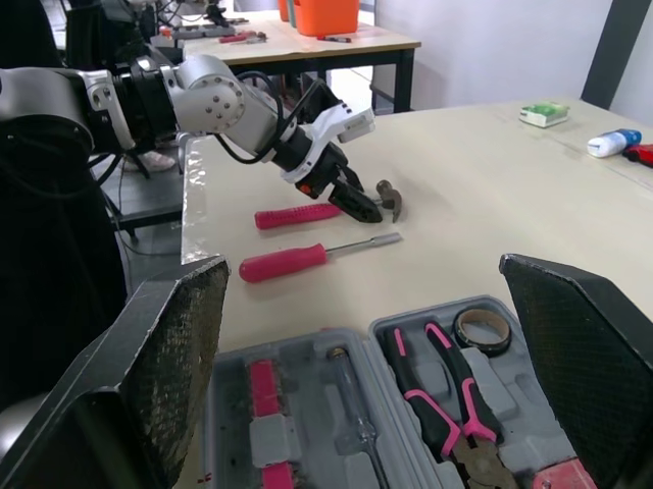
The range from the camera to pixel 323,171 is 43.3 cm.
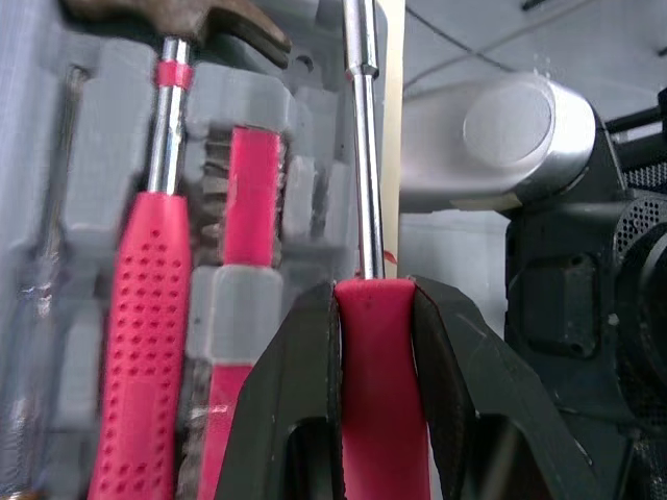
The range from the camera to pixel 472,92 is 27.5 cm.
